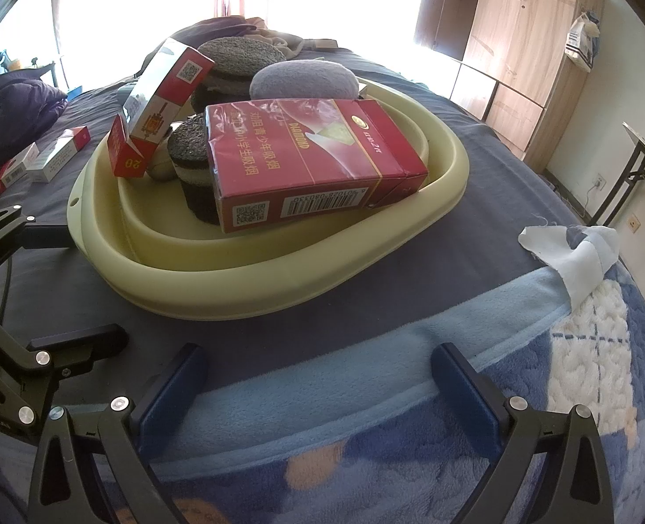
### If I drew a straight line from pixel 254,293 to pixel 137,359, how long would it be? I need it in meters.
0.102 meters

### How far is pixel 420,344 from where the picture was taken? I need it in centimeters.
15.8 centimeters

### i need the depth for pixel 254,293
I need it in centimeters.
11.3 centimeters

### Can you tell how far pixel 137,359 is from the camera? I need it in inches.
5.3 inches

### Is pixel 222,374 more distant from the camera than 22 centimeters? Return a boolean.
false

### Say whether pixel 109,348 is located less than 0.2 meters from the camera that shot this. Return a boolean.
true

